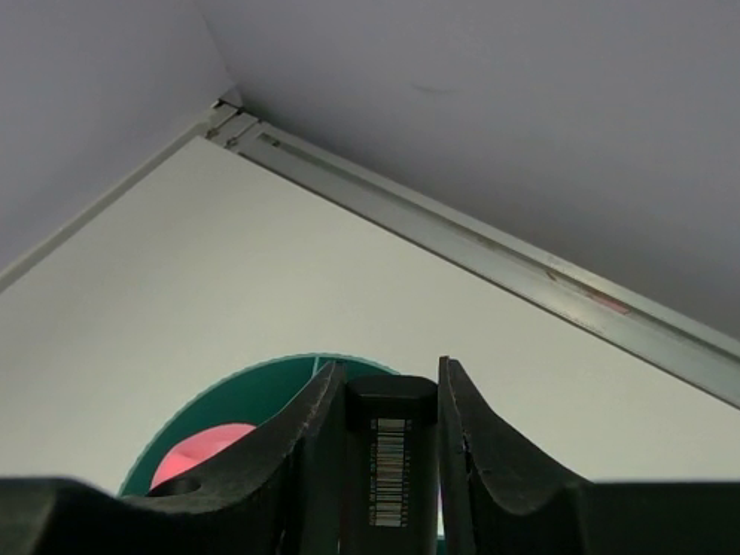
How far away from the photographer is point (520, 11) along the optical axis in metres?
0.299

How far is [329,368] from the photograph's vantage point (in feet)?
0.474

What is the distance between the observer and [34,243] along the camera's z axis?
510 millimetres

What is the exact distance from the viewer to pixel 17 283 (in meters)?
0.473

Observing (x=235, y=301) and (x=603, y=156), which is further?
(x=235, y=301)

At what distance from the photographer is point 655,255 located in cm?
34.7

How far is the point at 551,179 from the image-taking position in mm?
369

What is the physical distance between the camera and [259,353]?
37.8 cm

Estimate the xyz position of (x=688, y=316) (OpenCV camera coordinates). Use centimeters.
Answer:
(20.1, 2.4, 35.5)

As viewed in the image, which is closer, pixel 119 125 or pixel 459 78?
pixel 459 78

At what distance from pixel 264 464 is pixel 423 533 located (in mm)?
82

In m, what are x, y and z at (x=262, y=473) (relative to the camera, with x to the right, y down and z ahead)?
(-0.015, 0.027, 0.082)

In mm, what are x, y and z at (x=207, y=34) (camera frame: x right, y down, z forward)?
(-146, -219, 549)

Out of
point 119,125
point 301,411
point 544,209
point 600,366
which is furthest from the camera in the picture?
point 119,125

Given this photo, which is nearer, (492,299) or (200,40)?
(492,299)

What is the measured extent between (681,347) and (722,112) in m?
0.132

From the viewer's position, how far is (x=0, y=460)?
373 millimetres

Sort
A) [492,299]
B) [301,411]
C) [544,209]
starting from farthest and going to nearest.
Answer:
[544,209], [492,299], [301,411]

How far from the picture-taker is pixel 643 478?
0.277 metres

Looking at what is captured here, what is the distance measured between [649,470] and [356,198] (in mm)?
285

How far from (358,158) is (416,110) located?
4.33 inches

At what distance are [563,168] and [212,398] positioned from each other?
0.793ft

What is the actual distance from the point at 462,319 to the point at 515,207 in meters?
0.104
